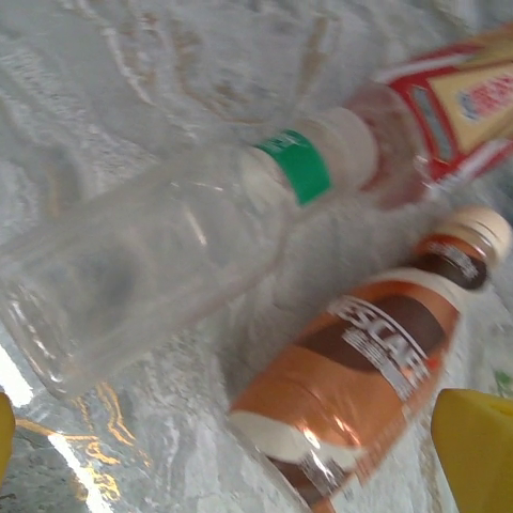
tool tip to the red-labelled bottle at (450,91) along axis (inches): 4.3
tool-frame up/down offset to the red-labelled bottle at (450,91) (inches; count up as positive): 2.4
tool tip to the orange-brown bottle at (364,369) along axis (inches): 2.2
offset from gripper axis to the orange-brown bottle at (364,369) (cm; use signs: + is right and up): 5.5, -3.5
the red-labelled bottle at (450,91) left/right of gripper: right
